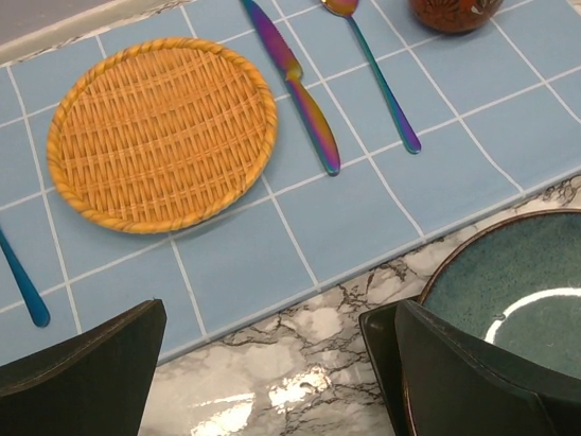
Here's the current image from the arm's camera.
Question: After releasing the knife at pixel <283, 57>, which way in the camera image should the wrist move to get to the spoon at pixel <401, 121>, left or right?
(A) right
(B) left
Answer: A

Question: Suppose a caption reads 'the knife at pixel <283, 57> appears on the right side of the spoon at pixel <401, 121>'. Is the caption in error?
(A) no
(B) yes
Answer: B

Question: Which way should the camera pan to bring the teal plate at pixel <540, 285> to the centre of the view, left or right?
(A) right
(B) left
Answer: A

